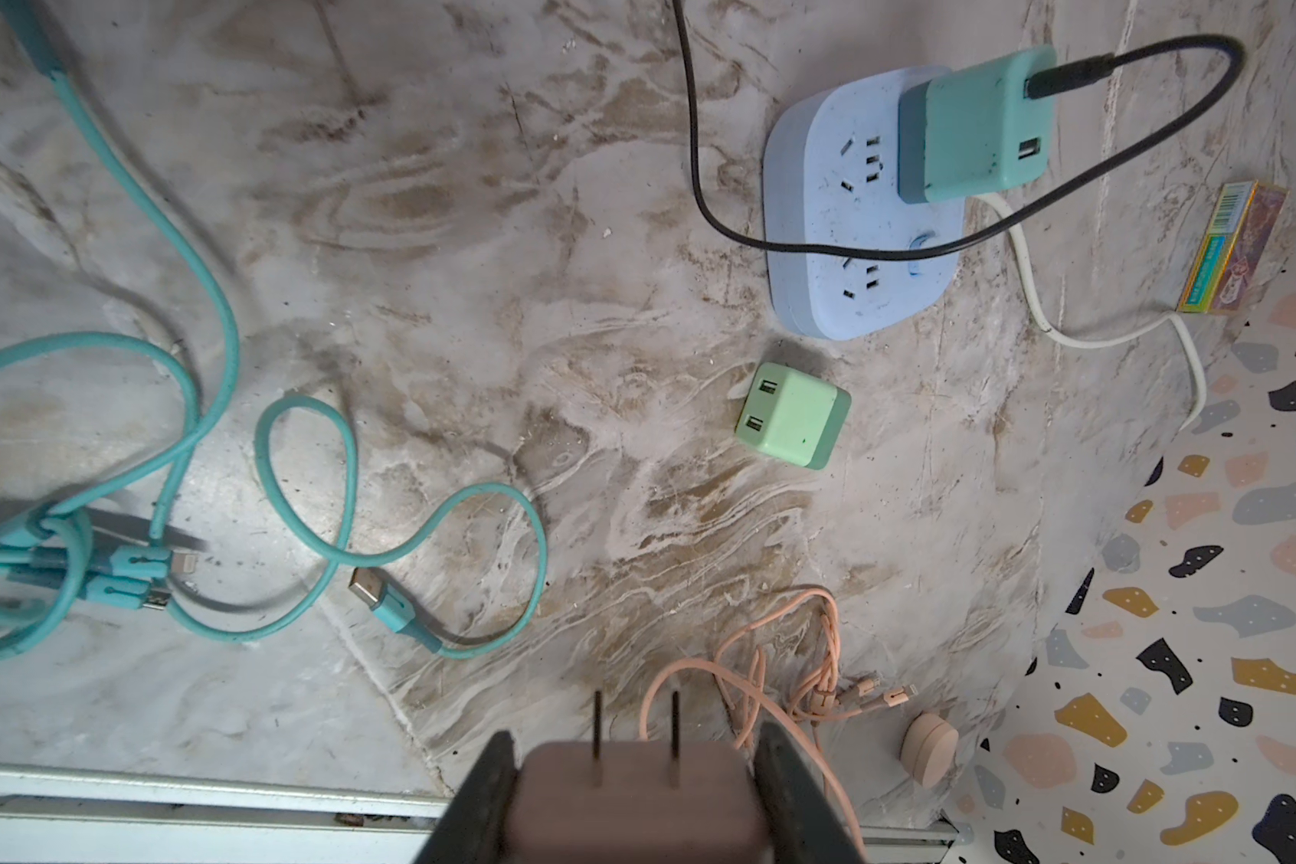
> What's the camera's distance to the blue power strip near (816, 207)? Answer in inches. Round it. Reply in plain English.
Seen from the camera, the blue power strip near (816, 207) lies at a depth of 8in.
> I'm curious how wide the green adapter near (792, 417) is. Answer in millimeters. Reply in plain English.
The estimated width of the green adapter near (792, 417) is 50mm.
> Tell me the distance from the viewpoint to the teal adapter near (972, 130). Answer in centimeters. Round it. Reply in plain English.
The teal adapter near (972, 130) is at a depth of 19cm.
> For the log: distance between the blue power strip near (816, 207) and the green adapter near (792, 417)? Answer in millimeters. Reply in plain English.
Measured point to point, the blue power strip near (816, 207) and the green adapter near (792, 417) are 86mm apart.
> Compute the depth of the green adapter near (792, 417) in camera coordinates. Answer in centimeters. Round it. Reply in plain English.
The distance from the camera to the green adapter near (792, 417) is 25cm.
